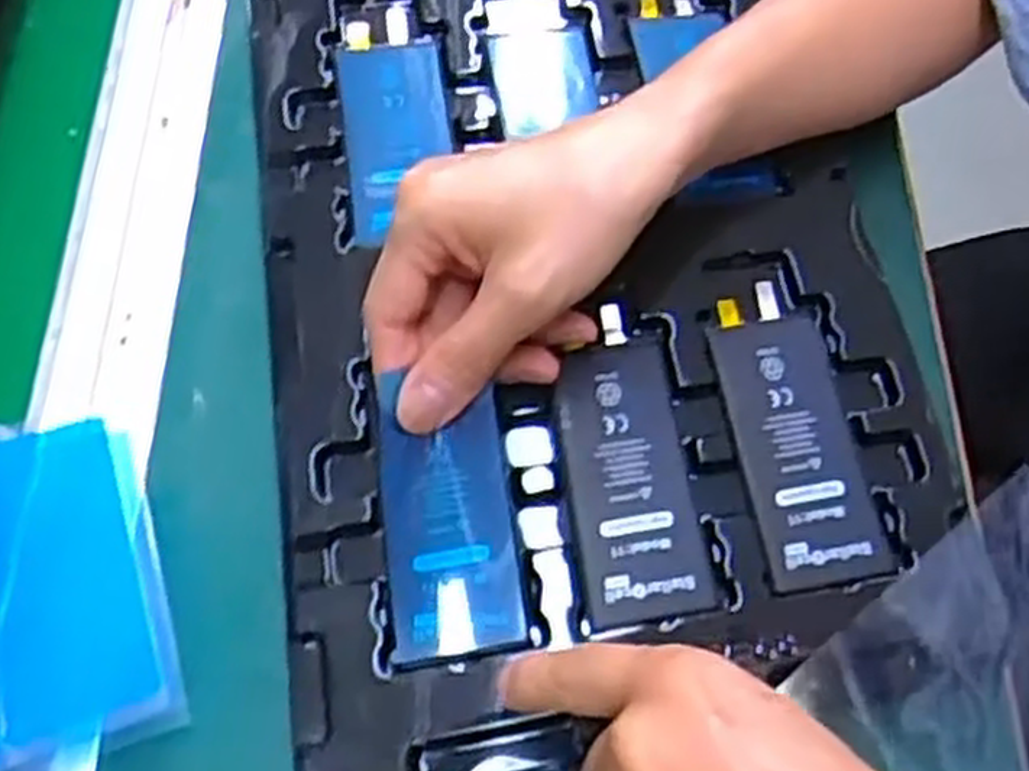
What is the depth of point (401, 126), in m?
0.44
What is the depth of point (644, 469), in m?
0.38
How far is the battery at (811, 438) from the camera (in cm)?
39.5
